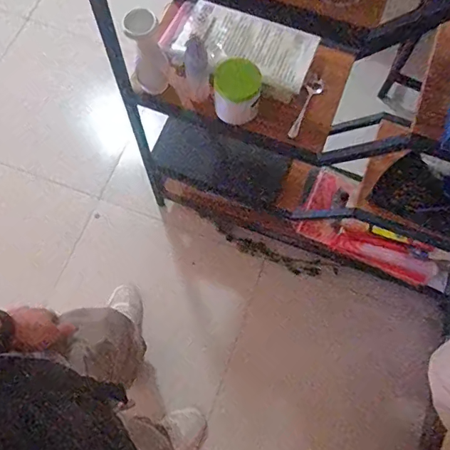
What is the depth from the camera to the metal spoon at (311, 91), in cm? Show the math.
Opposite edges: (321, 79), (287, 136)
Real size across the line of sight ≈ 13.8 cm
Size in pixels = √((321 − 287)² + (136 − 79)²) = 66 px
Focal length ≈ 450 px
Distance from the camera = focal length × real size / size in pixels = 450 × 13.8 / 66 = 94.1 cm
